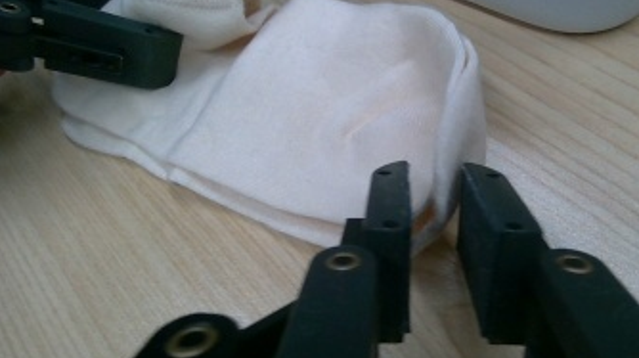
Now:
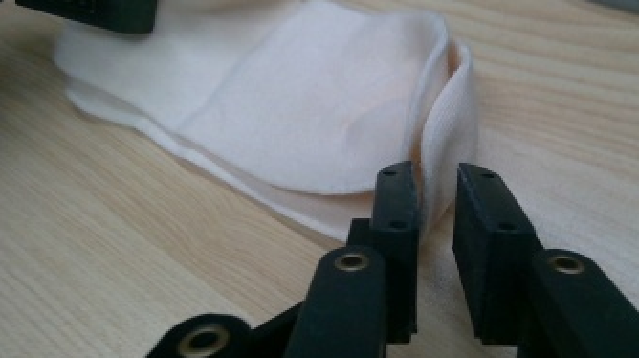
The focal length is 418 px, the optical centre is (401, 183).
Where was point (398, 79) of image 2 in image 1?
moved
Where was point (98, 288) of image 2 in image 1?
out of view
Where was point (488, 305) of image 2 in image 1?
on the gripper
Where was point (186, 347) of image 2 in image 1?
on the gripper
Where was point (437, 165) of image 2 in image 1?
moved
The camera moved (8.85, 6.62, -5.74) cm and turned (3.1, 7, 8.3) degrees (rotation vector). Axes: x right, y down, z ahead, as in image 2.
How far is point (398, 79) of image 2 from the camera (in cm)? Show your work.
Match in image 1: it moved, so can't triangulate
Depth by eye ≈ 12.7 cm
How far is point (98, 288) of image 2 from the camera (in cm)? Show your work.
Match in image 1: out of view, so can't triangulate
Depth by eye ≈ 12.9 cm
